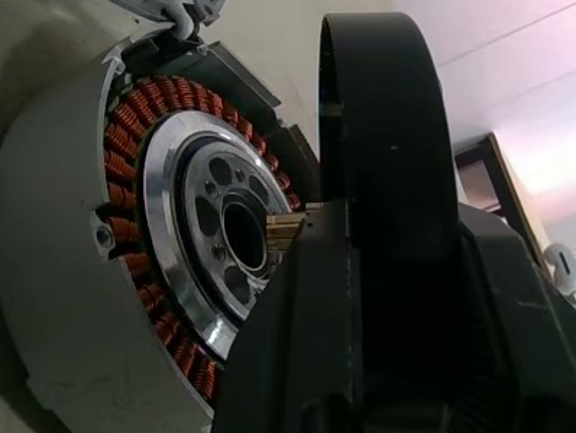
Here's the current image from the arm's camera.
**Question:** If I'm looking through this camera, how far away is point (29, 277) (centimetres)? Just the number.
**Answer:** 10.0

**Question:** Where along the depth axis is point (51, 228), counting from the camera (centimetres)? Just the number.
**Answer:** 9.9

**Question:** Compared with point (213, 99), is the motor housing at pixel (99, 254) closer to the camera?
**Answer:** Yep.

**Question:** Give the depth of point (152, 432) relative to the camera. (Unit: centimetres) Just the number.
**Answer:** 10.2

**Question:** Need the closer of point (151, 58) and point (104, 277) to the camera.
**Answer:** point (104, 277)

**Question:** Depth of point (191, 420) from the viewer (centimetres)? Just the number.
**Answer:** 9.9

